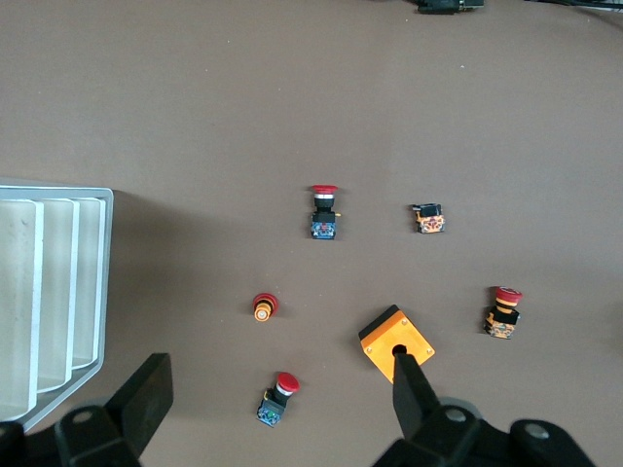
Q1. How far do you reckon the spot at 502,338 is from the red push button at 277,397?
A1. Somewhere around 37.2 centimeters.

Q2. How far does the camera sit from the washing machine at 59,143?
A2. The camera can't see the washing machine from here.

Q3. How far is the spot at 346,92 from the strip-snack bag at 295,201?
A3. I can't see the strip-snack bag here.

